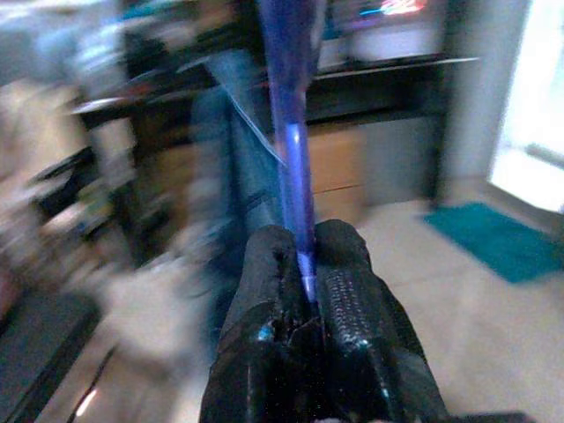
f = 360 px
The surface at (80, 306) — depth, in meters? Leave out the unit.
0.847
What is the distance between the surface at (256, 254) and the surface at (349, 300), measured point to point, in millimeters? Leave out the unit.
23
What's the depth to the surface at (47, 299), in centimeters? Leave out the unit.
87.4
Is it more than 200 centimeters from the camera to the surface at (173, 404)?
no
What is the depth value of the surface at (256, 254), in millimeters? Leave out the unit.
78
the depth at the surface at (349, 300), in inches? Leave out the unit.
2.6
